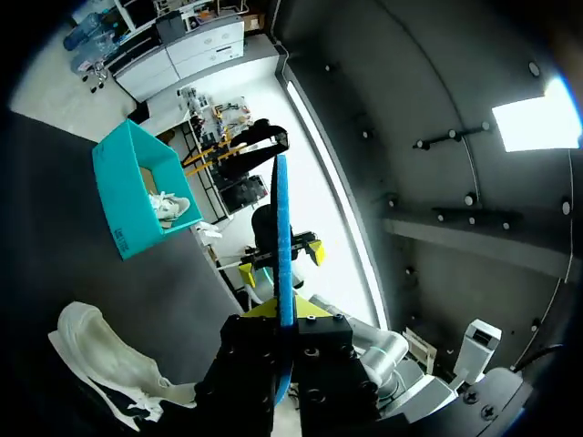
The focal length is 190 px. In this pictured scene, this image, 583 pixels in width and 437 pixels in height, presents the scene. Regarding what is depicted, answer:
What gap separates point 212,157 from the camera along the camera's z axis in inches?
96.16

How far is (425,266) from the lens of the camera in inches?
108.50

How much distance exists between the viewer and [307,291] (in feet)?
11.436

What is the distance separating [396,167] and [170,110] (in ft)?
11.586

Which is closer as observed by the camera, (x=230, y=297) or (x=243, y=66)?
(x=230, y=297)

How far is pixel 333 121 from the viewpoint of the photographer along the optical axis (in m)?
2.933

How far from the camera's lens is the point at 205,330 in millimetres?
522

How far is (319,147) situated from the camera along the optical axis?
2.999m

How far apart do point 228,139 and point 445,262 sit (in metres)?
4.036

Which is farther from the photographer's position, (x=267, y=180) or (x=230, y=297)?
(x=267, y=180)

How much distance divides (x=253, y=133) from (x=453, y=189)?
8.482 ft

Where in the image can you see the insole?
(281, 228)

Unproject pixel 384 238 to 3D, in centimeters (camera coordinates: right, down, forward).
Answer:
(178.6, 27.9, 329.9)

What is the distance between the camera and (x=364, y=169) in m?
3.100

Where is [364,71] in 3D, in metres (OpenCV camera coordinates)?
(1.095, -2.212, 1.992)

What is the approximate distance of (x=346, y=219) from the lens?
11.479 feet

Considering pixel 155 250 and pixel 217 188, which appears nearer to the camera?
pixel 155 250

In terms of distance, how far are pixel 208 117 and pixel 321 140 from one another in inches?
78.97

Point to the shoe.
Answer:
[101, 350]
